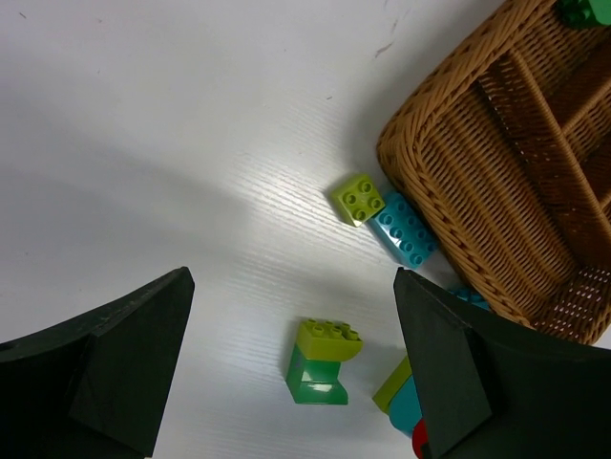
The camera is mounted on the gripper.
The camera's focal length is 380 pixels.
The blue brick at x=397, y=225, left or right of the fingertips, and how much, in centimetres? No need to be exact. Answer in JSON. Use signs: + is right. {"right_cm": 8}
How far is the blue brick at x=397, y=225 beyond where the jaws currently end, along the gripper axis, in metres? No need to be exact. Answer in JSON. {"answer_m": 0.12}
